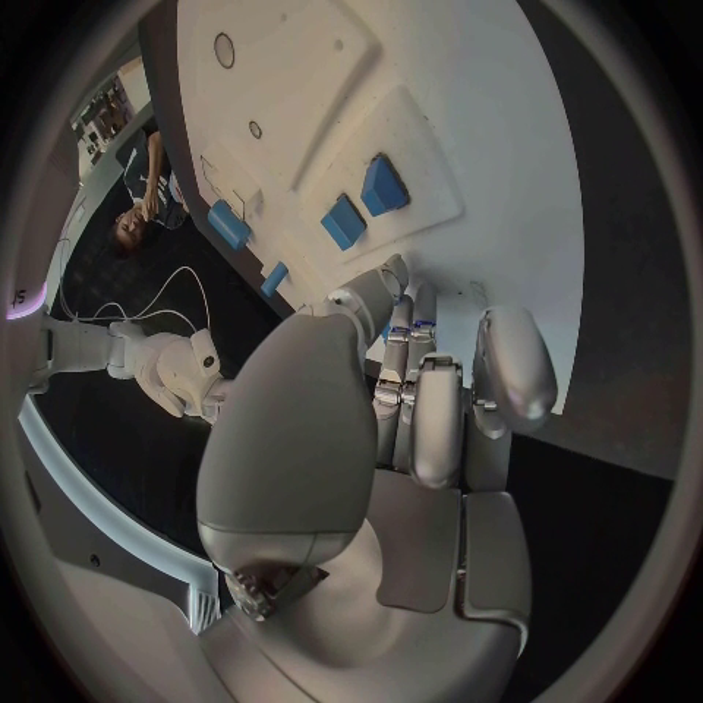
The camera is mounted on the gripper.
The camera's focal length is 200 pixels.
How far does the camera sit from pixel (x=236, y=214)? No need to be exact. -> 19 cm
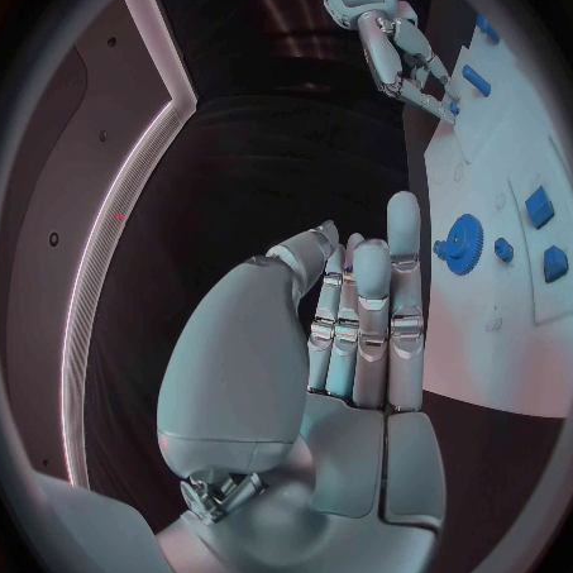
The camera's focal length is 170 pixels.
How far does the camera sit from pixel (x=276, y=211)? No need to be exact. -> 70 cm
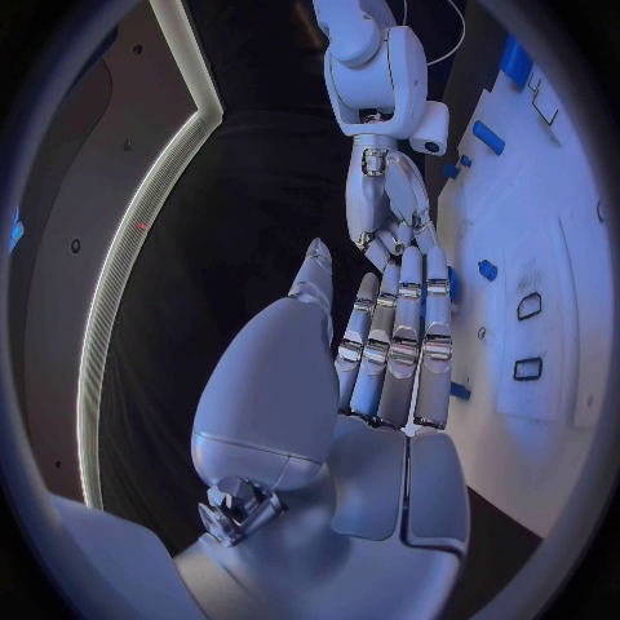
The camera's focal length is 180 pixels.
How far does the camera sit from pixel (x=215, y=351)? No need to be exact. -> 68 cm
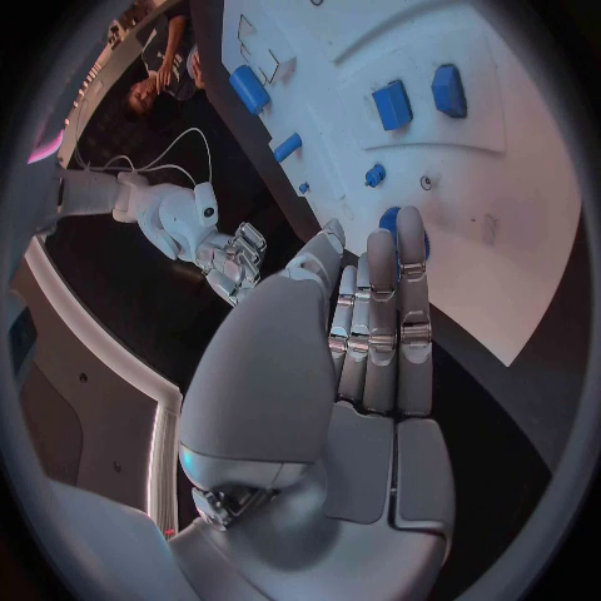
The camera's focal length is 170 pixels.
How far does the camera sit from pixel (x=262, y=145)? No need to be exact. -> 35 cm
